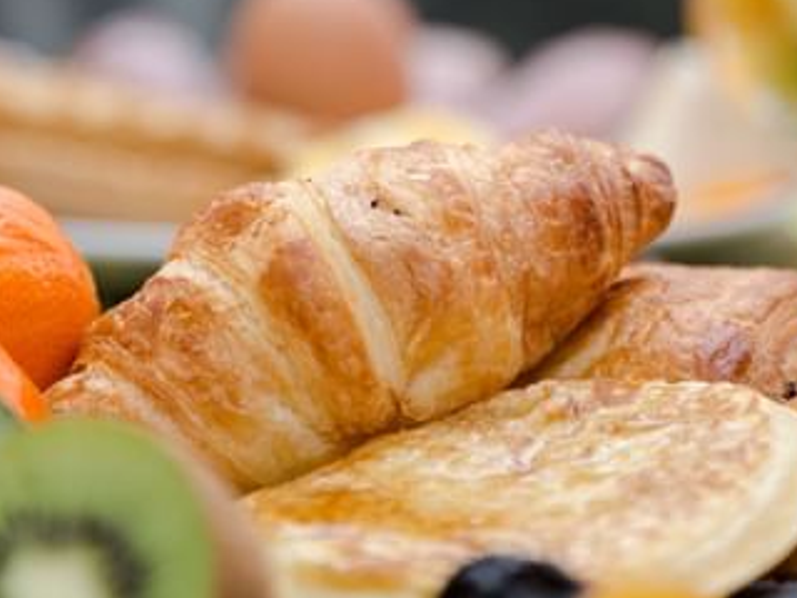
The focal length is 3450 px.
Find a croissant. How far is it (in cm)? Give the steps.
Position in the image: (367, 297)
Edges: (58, 407), (671, 188)
Apparent span = √((671 − 58)² + (407 − 188)²) = 651 px
True span ≈ 10.7 cm
Distance from the camera = focal length × true span ÷ apparent span = 3450 × 10.7 ÷ 651 = 56.7 cm
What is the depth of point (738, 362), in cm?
59.2
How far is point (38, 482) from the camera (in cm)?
48.7
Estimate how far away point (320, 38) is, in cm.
105.6
